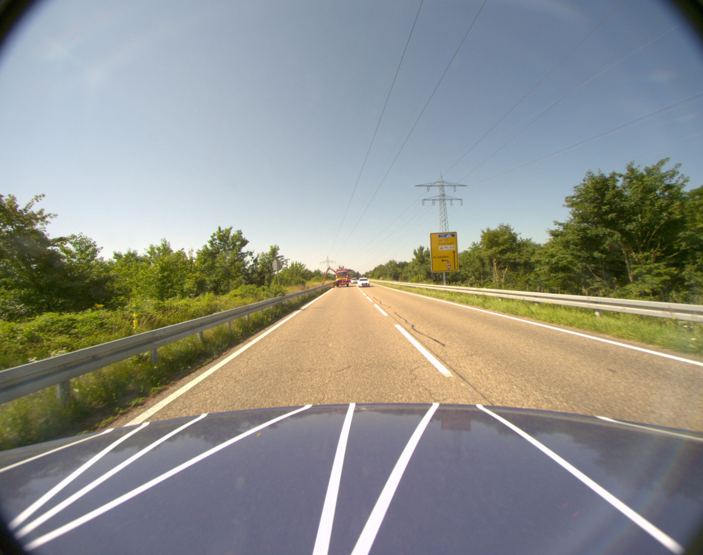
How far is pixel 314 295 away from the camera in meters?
20.8

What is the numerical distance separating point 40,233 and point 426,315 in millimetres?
15430

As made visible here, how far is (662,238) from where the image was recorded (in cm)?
1260

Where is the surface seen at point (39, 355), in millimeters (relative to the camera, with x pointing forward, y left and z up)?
(5418, 6882, -1656)

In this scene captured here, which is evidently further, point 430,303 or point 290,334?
point 430,303

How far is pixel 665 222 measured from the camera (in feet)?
36.9

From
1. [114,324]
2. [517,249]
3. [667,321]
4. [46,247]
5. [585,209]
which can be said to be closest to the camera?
[667,321]

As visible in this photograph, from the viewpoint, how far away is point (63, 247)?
33.2 feet

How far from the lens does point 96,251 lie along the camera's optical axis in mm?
11999

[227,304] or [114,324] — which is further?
[227,304]

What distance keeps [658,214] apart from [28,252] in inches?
991

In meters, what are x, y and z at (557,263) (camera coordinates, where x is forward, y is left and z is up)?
(14.42, -11.95, 0.96)

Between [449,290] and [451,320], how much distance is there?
24.0 ft

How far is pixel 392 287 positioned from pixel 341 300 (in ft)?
50.5

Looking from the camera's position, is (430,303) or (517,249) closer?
(430,303)

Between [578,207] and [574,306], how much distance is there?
9211 millimetres

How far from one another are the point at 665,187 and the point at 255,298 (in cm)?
2250

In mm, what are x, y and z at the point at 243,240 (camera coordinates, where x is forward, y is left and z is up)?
(38240, 16958, 6114)

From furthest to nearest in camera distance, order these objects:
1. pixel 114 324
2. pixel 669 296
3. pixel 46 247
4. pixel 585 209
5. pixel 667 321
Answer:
pixel 585 209 → pixel 669 296 → pixel 46 247 → pixel 114 324 → pixel 667 321

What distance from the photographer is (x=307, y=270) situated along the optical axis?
6471 centimetres

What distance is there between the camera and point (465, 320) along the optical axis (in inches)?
335

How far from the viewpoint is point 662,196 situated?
1095 centimetres

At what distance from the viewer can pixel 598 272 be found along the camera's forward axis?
47.2ft
